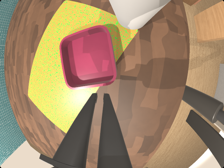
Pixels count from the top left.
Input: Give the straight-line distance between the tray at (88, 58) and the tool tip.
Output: 3 inches
